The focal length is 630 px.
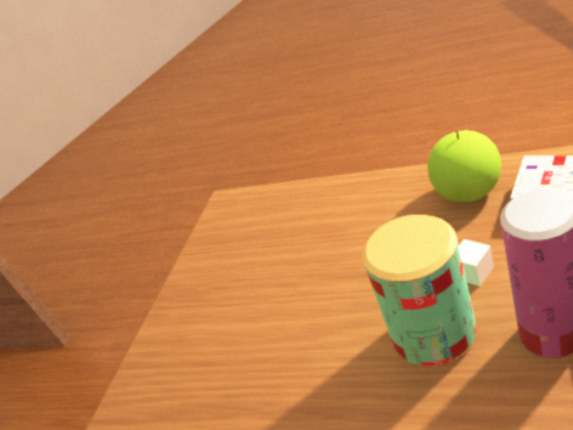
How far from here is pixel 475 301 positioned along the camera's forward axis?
553mm

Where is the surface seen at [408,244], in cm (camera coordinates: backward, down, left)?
(-47.6, 2.3, -9.3)

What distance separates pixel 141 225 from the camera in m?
2.13

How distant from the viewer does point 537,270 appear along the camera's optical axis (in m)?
0.42

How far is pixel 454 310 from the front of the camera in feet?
1.57

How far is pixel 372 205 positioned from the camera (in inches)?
28.16

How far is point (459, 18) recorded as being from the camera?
2.58 meters

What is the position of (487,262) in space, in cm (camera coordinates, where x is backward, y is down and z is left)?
(-56.6, 4.4, -18.5)

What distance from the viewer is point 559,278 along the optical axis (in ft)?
1.39

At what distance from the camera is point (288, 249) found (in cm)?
70.5

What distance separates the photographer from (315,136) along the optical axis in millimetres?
2211
